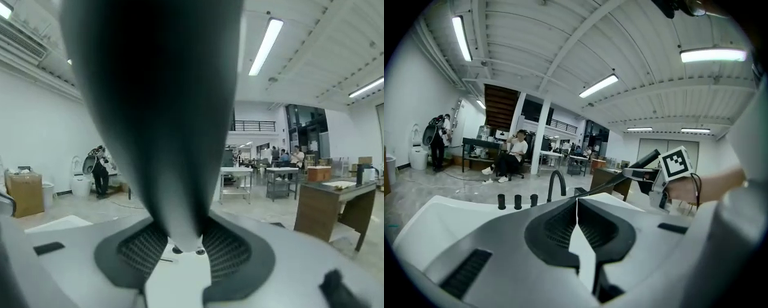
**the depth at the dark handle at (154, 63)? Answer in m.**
About 0.03 m.

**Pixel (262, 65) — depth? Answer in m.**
About 1.71 m.

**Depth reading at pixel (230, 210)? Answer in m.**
About 2.38 m.

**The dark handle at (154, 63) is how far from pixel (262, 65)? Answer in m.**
About 2.56 m.

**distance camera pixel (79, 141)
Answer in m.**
About 2.85 m.

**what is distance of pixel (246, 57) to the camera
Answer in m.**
About 1.97 m.

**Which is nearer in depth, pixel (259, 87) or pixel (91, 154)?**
Pixel (91, 154).

